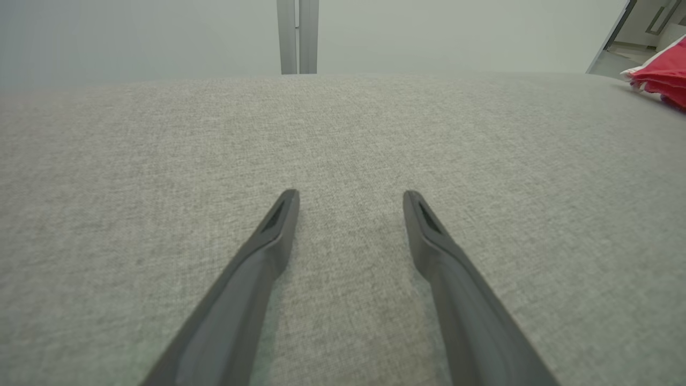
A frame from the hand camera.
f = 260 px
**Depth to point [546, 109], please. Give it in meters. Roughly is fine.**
0.22 m

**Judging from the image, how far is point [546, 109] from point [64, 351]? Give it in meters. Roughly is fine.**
0.31 m

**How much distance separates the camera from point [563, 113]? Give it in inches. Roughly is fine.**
8 in

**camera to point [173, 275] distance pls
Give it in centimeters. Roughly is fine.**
8 cm

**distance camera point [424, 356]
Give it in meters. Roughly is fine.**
0.07 m

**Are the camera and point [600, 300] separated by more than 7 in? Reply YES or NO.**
NO

